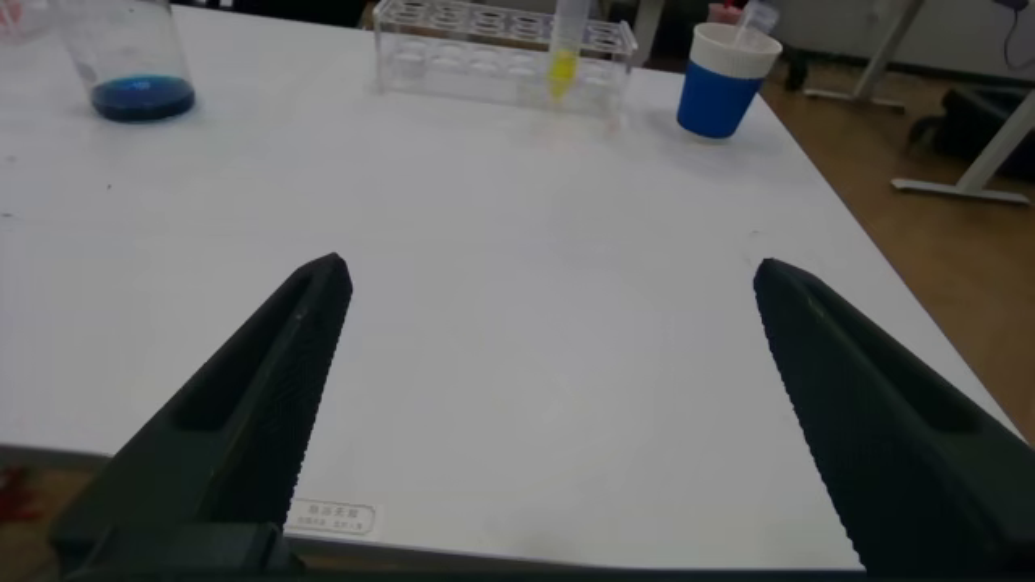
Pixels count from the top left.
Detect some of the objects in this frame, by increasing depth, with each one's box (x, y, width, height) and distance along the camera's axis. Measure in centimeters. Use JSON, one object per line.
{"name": "glass beaker", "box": [50, 0, 146, 121], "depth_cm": 38.4}
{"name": "blue paper cup", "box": [678, 23, 105, 116], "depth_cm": 44.8}
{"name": "plastic centrifuge tube", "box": [548, 0, 44, 102], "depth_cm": 46.8}
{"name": "clear test tube rack", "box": [374, 0, 263, 120], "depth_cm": 53.9}

